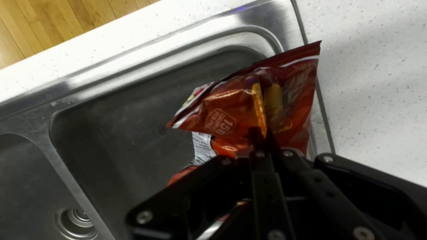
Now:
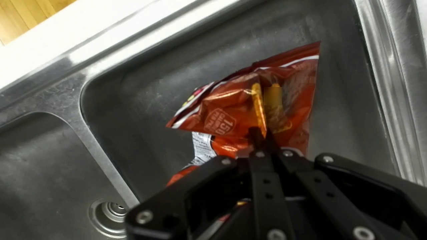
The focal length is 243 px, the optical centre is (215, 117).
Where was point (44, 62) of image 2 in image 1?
[18, 94]
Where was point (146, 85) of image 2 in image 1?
[114, 109]
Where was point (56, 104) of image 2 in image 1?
[27, 129]
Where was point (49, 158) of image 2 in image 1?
[17, 166]
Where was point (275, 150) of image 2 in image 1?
on the gripper
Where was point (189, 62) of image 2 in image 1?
[152, 92]
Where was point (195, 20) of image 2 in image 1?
[151, 72]
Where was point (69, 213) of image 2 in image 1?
[34, 218]
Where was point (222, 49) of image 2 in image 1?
[182, 84]
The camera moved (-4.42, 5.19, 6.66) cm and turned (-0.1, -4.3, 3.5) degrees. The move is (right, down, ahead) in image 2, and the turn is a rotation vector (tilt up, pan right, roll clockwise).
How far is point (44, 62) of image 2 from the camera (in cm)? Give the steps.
In image 1: (18, 94)
Lens distortion: small
Without the rotation = (18, 94) rotated by (0.1, 4.3, -3.5) degrees = (46, 106)
Parallax in y = 106 - 62 = 44 px
Pixels from centre = 106 - 117 = -11 px
Depth = (focal length * move down - pixels from centre * move ahead) / parallax = (243 * 5.19 - (-11) * 6.66) / 44 = (1261.17 - (-73.26)) / 44 = 1334.43 / 44 = 30.3 cm
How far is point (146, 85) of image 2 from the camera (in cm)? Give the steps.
In image 1: (114, 109)
Lens distortion: small
Without the rotation = (114, 109) rotated by (0.1, 4.3, -3.5) degrees = (134, 114)
Parallax in y = 114 - 85 = 29 px
Pixels from centre = 114 - 117 = -3 px
Depth = (focal length * move down - pixels from centre * move ahead) / parallax = (243 * 5.19 - (-3) * 6.66) / 29 = (1261.17 - (-19.98)) / 29 = 1281.15 / 29 = 44.2 cm
